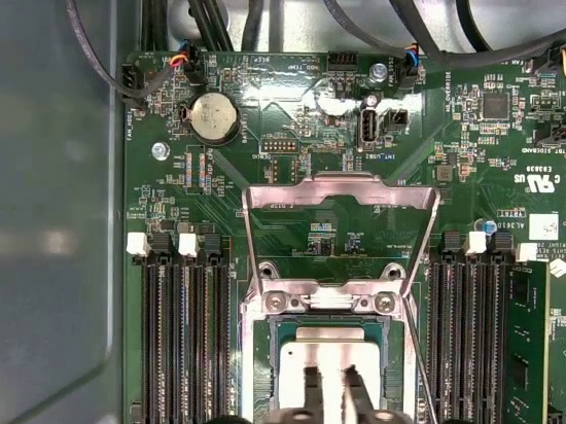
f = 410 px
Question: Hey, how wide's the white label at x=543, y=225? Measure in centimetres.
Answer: About 1.3 centimetres

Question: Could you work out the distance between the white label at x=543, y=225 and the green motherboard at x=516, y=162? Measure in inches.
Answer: About 1.2 inches

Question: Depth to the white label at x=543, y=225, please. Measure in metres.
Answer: About 0.179 metres

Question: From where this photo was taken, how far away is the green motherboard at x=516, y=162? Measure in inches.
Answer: About 7.0 inches

